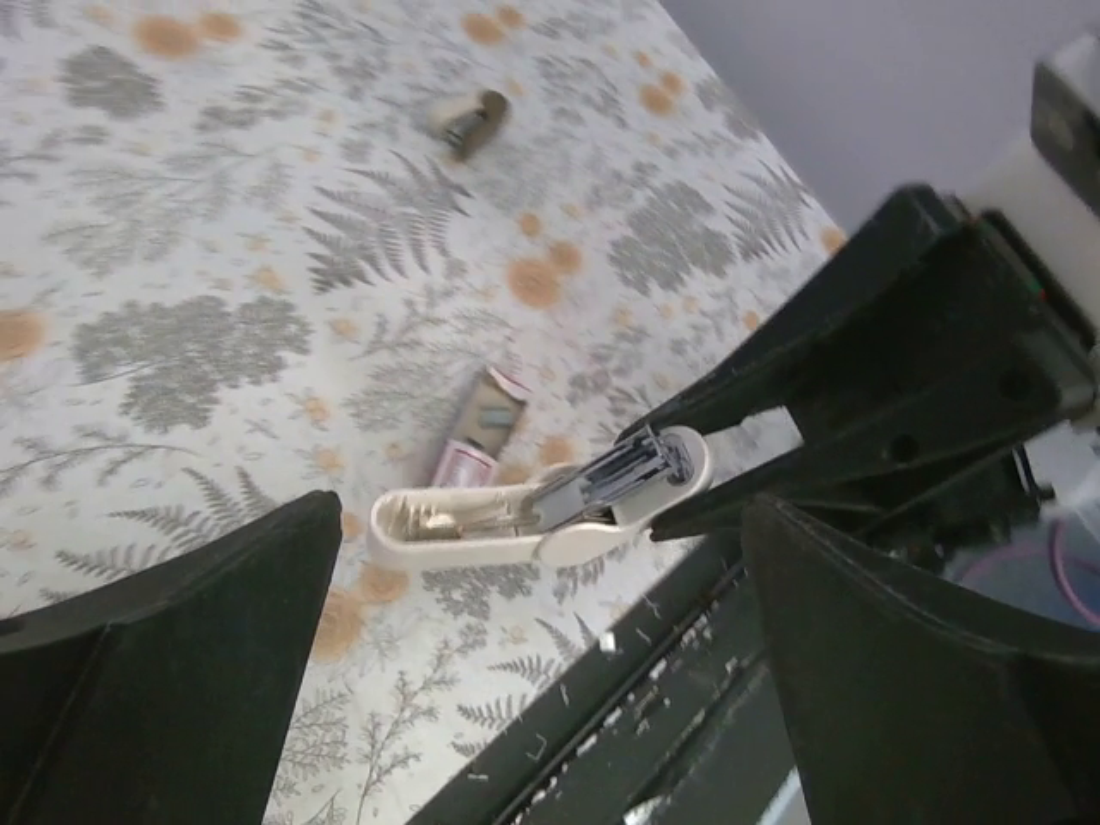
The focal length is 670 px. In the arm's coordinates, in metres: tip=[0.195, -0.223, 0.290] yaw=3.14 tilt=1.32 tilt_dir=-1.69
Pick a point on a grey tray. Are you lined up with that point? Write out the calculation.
Grey tray: pixel (482, 421)
Going straight down, the gripper lands at: (448, 568)
Offset right in the image ≈ 0.069 m
Offset up in the image ≈ 0.142 m
Image right, in the arm's axes = (cos(yaw), sin(yaw)) = (cos(3.14), sin(3.14)) = (-1.000, 0.002)
Image up, in the arm's axes = (-sin(yaw), cos(yaw)) = (-0.002, -1.000)
Move = offset right × image right + offset up × image up = 0.069 × (-1.000, 0.002) + 0.142 × (-0.002, -1.000) = (-0.069, -0.142) m
Goal = tip + move = (0.195, -0.223) + (-0.069, -0.142) = (0.126, -0.365) m
Length of the move = √((-0.069)² + (-0.142)²) = 0.158 m
Lined up (within 0.02 m)? 0.158 ≥ 0.02, so no
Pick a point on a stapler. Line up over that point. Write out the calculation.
Stapler: pixel (542, 504)
Going straight down, the gripper lands at: (448, 568)
Offset right in the image ≈ 0.029 m
Offset up in the image ≈ 0.022 m
Image right, in the arm's axes = (cos(yaw), sin(yaw)) = (cos(3.14), sin(3.14)) = (-1.000, 0.002)
Image up, in the arm's axes = (-sin(yaw), cos(yaw)) = (-0.002, -1.000)
Move = offset right × image right + offset up × image up = 0.029 × (-1.000, 0.002) + 0.022 × (-0.002, -1.000) = (-0.029, -0.022) m
Goal = tip + move = (0.195, -0.223) + (-0.029, -0.022) = (0.166, -0.245) m
Length of the move = √((-0.029)² + (-0.022)²) = 0.036 m
Lined up already (within 0.02 m)? 0.036 ≥ 0.02, so no
